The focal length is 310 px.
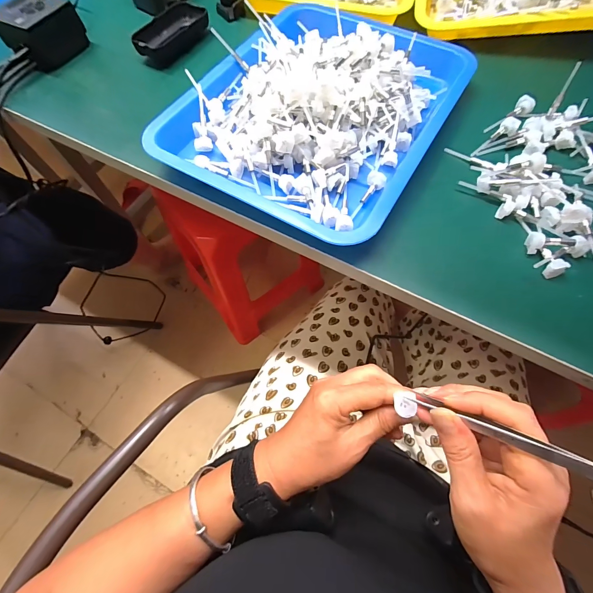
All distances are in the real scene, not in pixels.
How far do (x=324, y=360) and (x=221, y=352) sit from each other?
0.69 m

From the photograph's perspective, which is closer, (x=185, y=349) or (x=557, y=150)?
(x=557, y=150)

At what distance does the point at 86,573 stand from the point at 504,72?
0.71m

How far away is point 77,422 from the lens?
38.34 inches

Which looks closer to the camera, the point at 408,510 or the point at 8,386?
the point at 408,510

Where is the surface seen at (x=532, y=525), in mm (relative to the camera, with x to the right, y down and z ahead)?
(134, 130, 171)

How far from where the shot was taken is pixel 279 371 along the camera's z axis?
1.554 ft

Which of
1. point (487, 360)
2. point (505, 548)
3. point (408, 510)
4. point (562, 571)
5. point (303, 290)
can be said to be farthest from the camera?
point (303, 290)

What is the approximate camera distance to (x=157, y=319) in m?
1.07

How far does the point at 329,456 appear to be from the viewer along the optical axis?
232mm

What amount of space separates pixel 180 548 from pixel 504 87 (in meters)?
0.62

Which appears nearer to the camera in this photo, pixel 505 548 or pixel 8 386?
pixel 505 548

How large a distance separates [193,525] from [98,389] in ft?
3.16

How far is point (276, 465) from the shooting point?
242 millimetres

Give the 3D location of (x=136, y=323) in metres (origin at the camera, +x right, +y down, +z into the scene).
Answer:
(-0.521, 0.090, 1.030)

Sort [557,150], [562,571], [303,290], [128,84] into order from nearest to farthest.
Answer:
1. [562,571]
2. [557,150]
3. [128,84]
4. [303,290]

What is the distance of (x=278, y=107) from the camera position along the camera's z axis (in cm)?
31.4

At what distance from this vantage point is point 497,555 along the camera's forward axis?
0.18 meters

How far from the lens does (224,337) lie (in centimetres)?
109.5

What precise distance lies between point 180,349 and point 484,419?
996 mm

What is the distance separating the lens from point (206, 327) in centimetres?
108.5

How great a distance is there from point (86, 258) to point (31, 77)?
33.9cm

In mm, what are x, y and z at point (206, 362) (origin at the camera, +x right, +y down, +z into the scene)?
(-306, 228, 1070)
